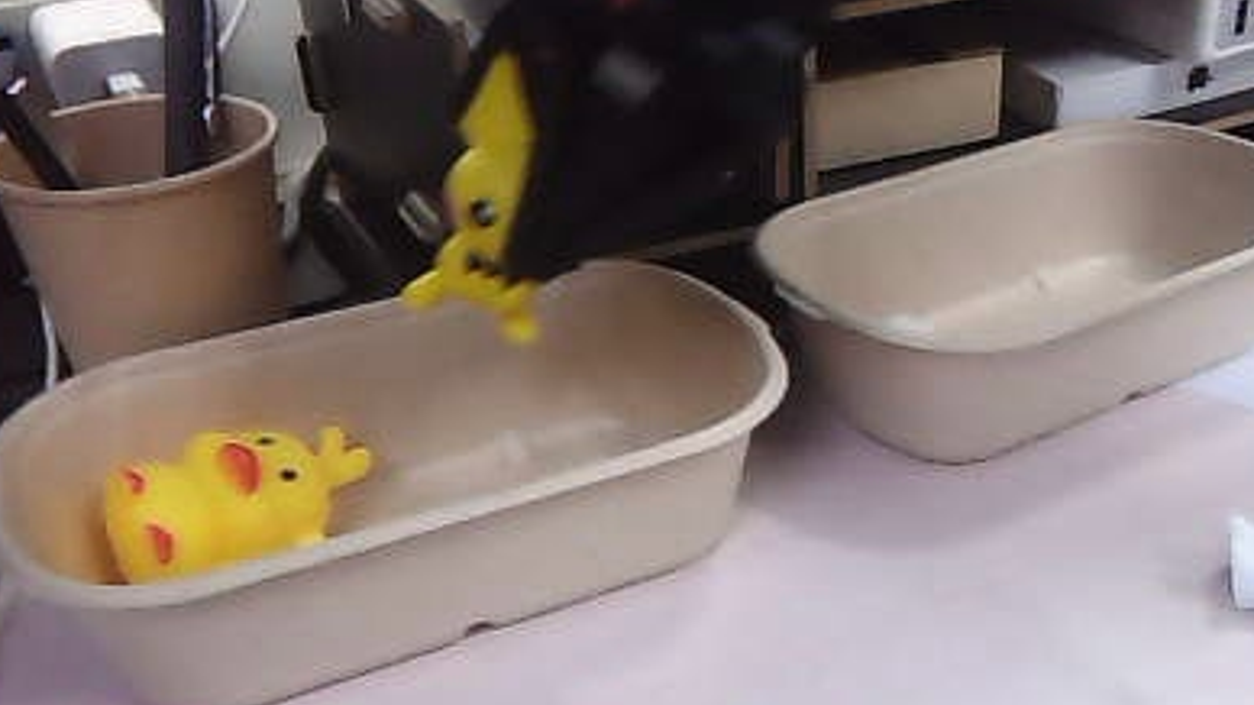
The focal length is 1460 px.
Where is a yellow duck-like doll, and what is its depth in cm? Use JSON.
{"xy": [250, 493], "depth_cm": 35.5}
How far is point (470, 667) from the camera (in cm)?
34.5
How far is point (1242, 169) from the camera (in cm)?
48.8
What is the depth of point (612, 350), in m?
0.419
